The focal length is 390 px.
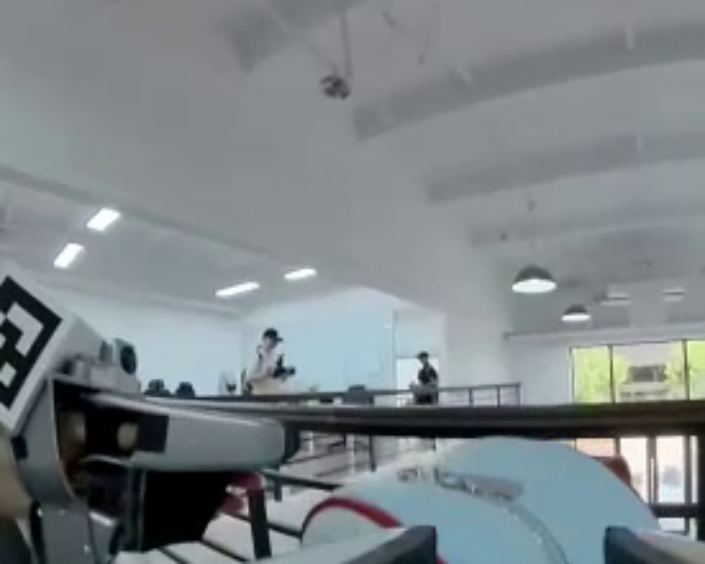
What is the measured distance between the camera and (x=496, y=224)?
598.1cm

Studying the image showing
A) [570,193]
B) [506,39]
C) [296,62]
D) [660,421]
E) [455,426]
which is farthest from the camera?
[570,193]

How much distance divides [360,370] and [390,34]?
528.5 centimetres

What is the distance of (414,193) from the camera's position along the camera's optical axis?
540.4 cm

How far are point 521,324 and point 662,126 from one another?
4527 mm

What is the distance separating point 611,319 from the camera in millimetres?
5852

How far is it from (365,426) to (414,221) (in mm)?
4661

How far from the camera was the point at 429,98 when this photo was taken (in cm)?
385.9

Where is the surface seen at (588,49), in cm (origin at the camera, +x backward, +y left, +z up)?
(-279.3, -185.2, 216.1)

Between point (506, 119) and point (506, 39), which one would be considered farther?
point (506, 119)

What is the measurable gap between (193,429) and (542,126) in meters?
4.616

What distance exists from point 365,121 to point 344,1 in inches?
66.96

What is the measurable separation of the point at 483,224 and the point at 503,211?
52.1 centimetres

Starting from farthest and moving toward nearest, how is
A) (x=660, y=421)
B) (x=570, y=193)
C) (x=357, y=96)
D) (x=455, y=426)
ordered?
(x=570, y=193)
(x=357, y=96)
(x=455, y=426)
(x=660, y=421)

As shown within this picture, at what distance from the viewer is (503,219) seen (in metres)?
5.804

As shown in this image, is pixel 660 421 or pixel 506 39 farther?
pixel 506 39

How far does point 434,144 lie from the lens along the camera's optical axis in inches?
180.46

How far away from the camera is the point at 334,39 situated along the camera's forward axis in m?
3.148

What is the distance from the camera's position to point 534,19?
267.2cm

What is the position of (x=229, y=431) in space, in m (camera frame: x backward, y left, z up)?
(-0.208, 0.068, -0.076)

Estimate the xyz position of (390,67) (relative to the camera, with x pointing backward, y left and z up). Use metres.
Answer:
(-3.522, -0.239, 1.974)

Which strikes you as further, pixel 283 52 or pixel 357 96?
pixel 357 96

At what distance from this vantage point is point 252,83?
3602 millimetres
